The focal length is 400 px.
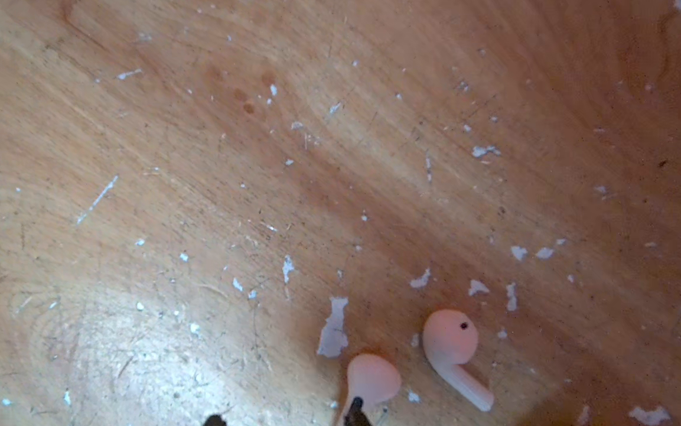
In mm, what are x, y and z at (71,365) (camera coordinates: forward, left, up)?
(130, 96, -51)

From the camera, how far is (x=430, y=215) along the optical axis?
138 millimetres

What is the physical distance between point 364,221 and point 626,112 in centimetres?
9.0

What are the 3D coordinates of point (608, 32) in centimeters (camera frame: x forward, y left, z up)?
(14.2, -8.6, 5.5)

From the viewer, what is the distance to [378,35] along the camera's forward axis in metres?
0.138

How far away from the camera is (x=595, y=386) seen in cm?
14.0

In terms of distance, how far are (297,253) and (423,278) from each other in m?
0.043

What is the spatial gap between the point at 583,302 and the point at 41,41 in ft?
0.675

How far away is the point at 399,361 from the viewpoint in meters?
0.137

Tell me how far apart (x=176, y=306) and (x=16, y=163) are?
0.254 ft

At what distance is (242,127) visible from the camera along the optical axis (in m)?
0.135

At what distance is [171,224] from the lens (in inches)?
5.23

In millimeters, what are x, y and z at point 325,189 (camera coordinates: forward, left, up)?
(136, 6, 8)

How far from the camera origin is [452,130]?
0.139 metres

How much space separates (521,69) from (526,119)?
0.016 m

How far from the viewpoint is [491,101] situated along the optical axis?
0.140m

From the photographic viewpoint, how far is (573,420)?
139 mm
